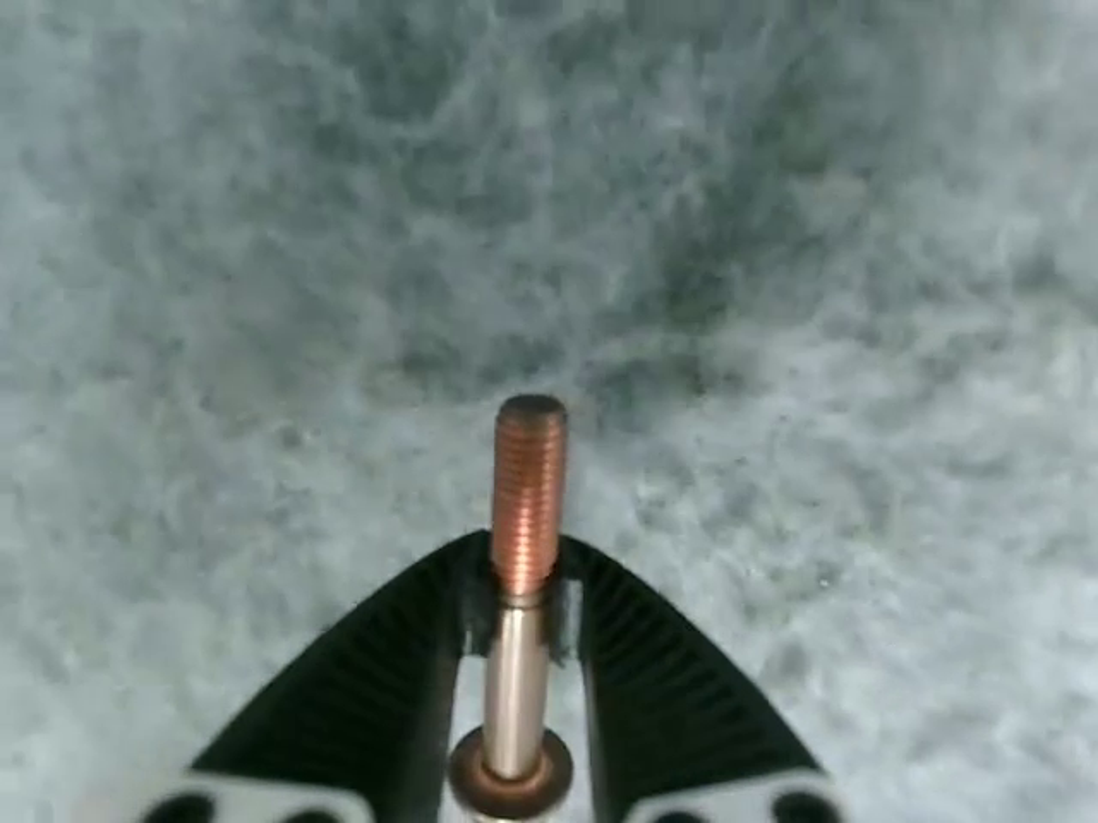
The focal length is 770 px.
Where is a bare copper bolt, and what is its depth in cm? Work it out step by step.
Position in the image: (532, 420)
Endpoints: (524, 596), (532, 395)
Apparent size = √((532 - 524)² + (596 - 395)²) = 201 px
True size ≈ 3.0 cm
Distance from the camera = focal length × true size / apparent size = 770 × 3.0 / 201 = 11.5 cm
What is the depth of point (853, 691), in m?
0.153
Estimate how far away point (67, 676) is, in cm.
14.9
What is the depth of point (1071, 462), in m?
0.138
